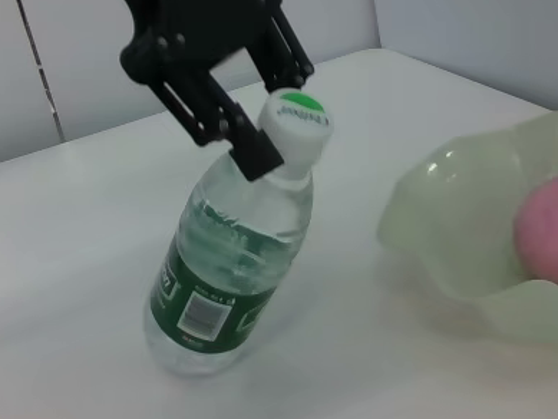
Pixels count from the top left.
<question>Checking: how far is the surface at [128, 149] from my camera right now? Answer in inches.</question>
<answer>Around 32.0 in.</answer>
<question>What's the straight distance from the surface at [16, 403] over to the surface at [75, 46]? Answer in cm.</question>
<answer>Around 46.5 cm.</answer>
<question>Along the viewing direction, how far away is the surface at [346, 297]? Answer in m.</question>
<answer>Around 0.531 m.</answer>
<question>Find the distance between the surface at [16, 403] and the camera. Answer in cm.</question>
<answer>Around 49.1 cm.</answer>
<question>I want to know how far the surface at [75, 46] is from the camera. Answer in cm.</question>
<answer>Around 86.2 cm.</answer>
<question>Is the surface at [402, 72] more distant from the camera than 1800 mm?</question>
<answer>No.</answer>
